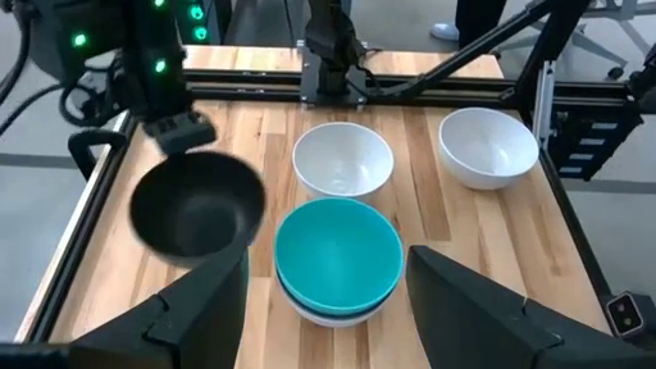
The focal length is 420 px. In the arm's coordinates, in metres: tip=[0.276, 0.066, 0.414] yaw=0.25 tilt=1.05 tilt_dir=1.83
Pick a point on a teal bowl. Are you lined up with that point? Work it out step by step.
Teal bowl: at (338, 246)
Where the gripper would land if it went straight down: below the image
Gap right in the image ≈ 0.037 m
Gap up in the image ≈ 0.238 m
Image right, in the arm's axes = (cos(yaw), sin(yaw)) = (cos(0.25), sin(0.25)) = (0.969, 0.247)
Image up, in the arm's axes = (-sin(yaw), cos(yaw)) = (-0.247, 0.969)
Move = gap right × image right + gap up × image up = 0.037 × (0.969, 0.247) + 0.238 × (-0.247, 0.969) = (-0.023, 0.240) m
New position = tip + move = (0.276, 0.066) + (-0.023, 0.240) = (0.253, 0.306) m
Length of the move = √((-0.023)² + 0.240²) = 0.241 m
Lined up (within 0.02 m)? 0.241 ≥ 0.02, so no
